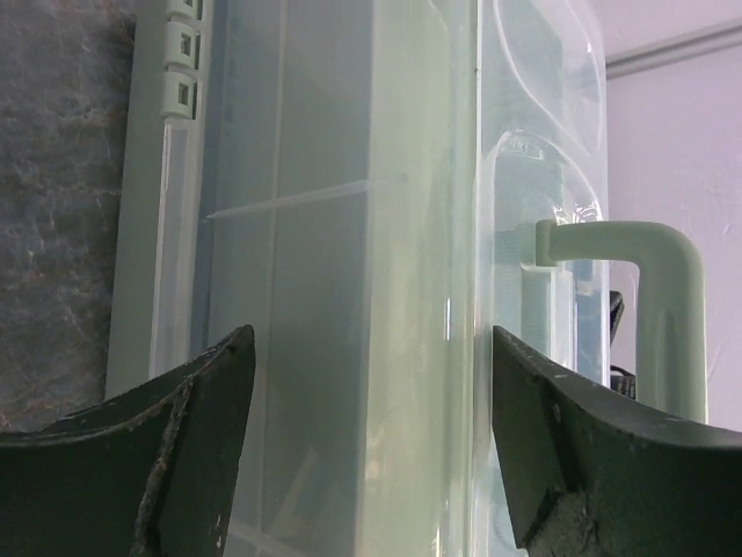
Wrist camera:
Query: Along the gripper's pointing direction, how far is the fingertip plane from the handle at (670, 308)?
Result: ~0.008 m
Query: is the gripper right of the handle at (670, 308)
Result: no
